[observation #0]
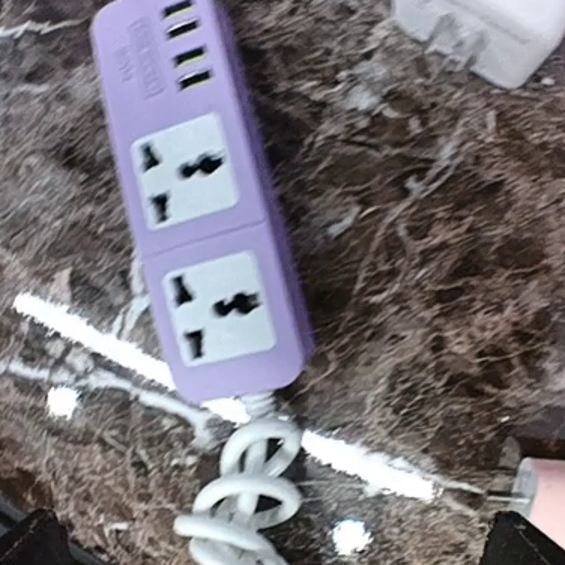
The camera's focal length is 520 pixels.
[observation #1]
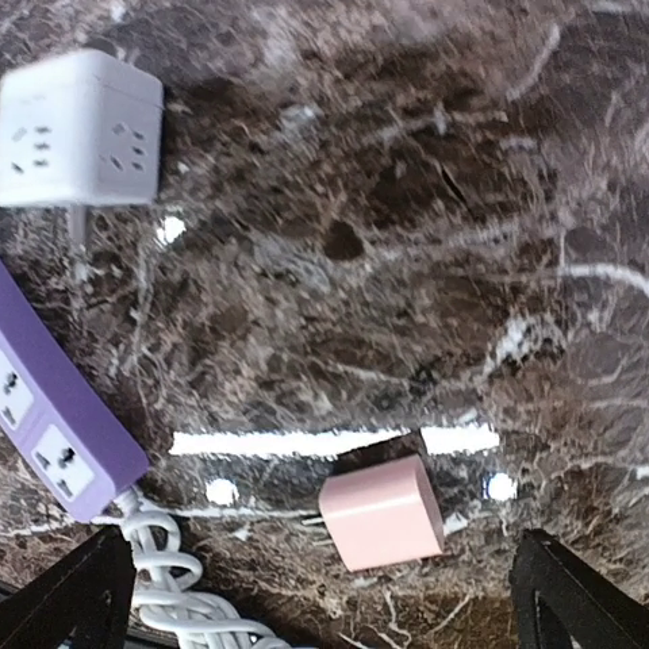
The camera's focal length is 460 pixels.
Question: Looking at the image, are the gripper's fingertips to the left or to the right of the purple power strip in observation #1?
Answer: right

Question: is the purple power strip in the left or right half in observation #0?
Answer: left

